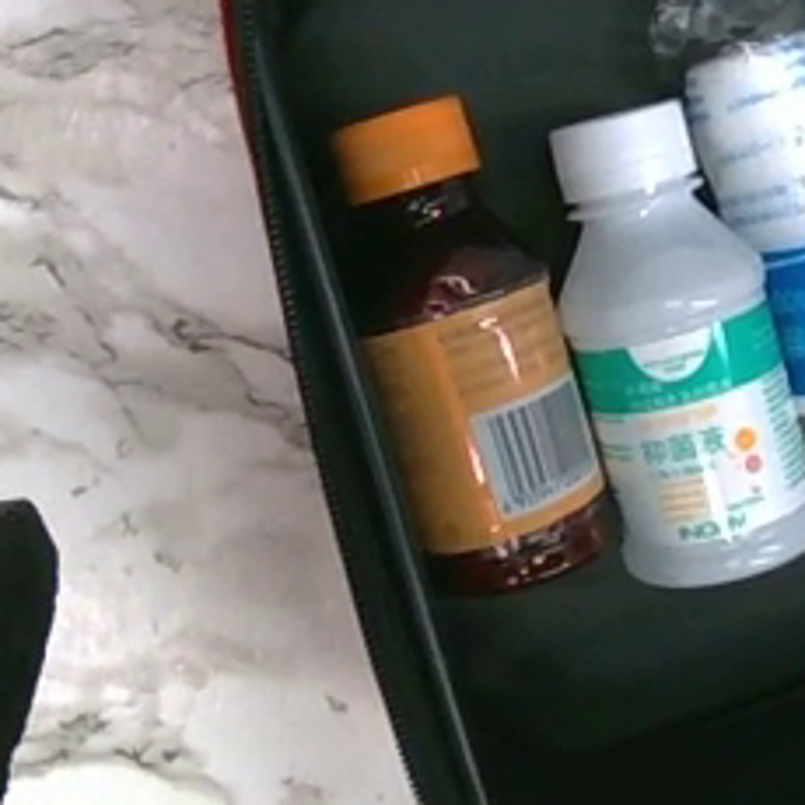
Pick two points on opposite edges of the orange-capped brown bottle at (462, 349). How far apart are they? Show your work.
True size: about 10.0 cm
Opposite edges: (396, 109), (528, 584)
Apparent size = sqrt((528 - 396)^2 + (584 - 109)^2) = 493 px
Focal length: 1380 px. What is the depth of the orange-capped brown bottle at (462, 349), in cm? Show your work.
Distance = focal length * true size / apparent size = 1380 * 10.0 / 493 = 28.0 cm
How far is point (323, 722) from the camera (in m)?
0.332
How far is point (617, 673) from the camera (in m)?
0.335
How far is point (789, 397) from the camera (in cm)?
29.5
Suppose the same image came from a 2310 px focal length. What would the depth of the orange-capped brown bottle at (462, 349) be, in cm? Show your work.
Distance = focal length * true size / apparent size = 2310 * 10.0 / 493 = 46.9 cm
